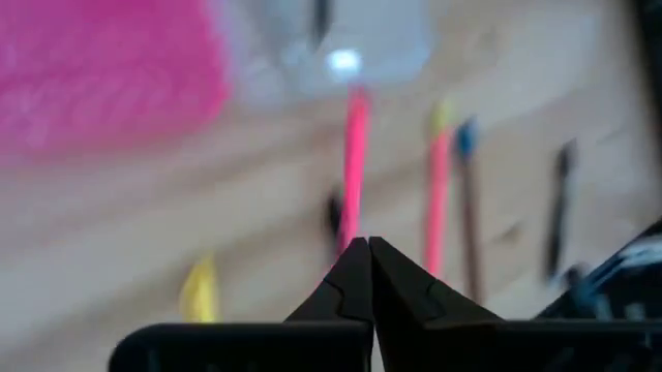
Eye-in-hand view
- nearer the camera, point x=189, y=178 or the pink pen near x=353, y=169: Point x=189, y=178
- point-to-point distance point x=143, y=276–the pink pen near x=353, y=169: 15.2 centimeters
- point x=189, y=178 distance from point x=354, y=225: 11.7 centimeters
- point x=216, y=171 camera range: 21.1 centimeters
- measured depth of point x=590, y=28: 38.2 centimeters
- more remote of point x=36, y=110 and point x=354, y=225: Point x=354, y=225
